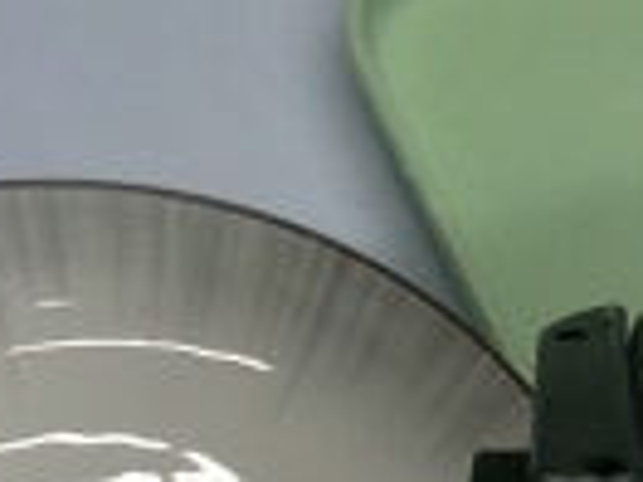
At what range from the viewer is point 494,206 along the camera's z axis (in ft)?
0.763

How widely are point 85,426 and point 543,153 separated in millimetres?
114

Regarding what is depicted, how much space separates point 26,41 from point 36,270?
0.205 feet

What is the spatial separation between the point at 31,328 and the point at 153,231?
2.7cm

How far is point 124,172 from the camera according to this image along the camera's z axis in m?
0.227

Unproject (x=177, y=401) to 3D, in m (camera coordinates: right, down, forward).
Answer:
(-0.025, 0.029, 0.198)

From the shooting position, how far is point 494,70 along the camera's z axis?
25.0cm

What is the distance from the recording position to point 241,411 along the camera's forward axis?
0.650 feet

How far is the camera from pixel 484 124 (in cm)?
24.3

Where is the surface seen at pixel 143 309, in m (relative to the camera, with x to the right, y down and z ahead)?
(-0.030, 0.012, 0.199)

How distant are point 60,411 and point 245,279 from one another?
0.127ft

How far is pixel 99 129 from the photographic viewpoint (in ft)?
0.759

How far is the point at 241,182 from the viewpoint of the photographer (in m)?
0.230

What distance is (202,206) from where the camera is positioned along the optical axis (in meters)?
0.195

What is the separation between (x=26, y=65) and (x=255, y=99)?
4.5 centimetres

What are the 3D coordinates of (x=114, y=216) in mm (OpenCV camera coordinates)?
(-34, -4, 195)

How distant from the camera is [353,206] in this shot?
23.0cm
